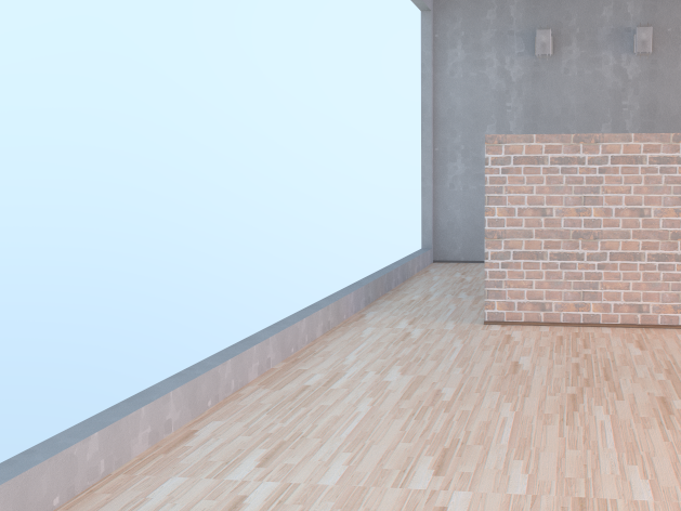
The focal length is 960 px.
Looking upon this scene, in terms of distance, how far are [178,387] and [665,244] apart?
2.96 metres

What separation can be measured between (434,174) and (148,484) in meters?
6.61

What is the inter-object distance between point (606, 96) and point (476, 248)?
71.9 inches

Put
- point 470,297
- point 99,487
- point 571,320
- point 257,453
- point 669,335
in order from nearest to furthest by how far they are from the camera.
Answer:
point 99,487, point 257,453, point 669,335, point 571,320, point 470,297

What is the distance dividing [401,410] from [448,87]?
591cm

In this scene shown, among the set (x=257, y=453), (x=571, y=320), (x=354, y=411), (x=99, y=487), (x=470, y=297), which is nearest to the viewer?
(x=99, y=487)

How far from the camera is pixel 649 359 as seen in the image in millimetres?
4256

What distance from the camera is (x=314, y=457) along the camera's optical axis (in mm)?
2895

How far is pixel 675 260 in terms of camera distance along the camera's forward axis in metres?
5.06

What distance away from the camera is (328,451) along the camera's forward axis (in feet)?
9.67

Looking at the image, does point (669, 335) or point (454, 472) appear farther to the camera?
point (669, 335)

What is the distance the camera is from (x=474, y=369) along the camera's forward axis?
4.12 m

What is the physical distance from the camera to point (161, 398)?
3.13 m

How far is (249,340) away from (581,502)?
200 centimetres

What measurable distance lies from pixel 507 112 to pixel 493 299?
3871 millimetres

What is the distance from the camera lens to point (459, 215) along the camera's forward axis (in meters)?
8.97

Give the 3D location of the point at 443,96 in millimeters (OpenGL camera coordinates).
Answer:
(962, 1481, -8913)

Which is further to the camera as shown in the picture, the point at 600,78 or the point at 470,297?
the point at 600,78

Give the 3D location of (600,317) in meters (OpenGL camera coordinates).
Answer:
(1.43, -0.34, -5.18)

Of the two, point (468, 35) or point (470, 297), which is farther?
point (468, 35)

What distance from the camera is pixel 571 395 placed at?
11.8 feet

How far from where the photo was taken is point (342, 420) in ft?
10.9

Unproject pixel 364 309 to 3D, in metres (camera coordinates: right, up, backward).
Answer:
(0.15, -0.33, -6.01)
